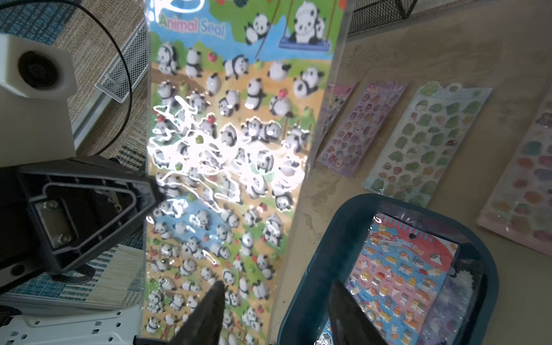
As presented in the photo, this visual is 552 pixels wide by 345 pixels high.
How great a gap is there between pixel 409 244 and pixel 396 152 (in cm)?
14.4

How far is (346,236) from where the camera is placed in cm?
31.0

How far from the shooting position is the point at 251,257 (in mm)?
119

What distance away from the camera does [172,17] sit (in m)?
0.10

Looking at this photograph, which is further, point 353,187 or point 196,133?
point 353,187

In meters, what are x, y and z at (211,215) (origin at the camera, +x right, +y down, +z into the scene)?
(-0.038, 0.023, 0.123)

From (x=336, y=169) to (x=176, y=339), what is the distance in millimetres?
385

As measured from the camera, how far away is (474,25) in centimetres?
34.9

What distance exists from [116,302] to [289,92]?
33.14 inches

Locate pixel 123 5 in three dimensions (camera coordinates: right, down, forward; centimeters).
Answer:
(-34.5, -35.5, 47.5)

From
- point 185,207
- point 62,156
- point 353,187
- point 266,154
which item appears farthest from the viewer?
point 353,187

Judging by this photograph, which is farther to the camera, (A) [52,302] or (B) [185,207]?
(A) [52,302]

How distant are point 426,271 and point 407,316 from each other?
5.5cm

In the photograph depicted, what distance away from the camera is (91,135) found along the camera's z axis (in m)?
0.51

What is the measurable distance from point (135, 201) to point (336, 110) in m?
0.45

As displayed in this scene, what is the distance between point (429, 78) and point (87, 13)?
0.69m

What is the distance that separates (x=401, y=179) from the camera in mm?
319

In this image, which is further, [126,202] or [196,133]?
[126,202]

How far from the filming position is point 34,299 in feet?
1.74

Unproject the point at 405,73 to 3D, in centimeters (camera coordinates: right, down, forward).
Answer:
(25.1, -17.9, 40.2)

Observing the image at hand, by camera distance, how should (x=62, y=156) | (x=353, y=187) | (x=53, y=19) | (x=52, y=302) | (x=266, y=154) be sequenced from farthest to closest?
(x=52, y=302) → (x=53, y=19) → (x=353, y=187) → (x=62, y=156) → (x=266, y=154)

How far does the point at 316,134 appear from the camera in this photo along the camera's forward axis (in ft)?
0.31

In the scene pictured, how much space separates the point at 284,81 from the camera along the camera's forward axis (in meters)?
0.09
